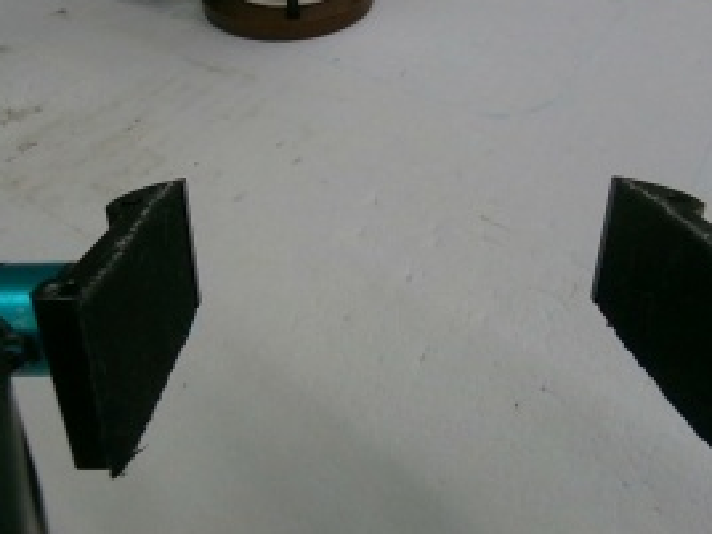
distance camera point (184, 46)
32.3 centimetres
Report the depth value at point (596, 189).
23.6 centimetres
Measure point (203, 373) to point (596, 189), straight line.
16.9 centimetres
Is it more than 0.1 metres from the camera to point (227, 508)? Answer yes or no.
yes
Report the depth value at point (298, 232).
22.2 centimetres
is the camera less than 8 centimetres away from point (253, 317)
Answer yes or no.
no
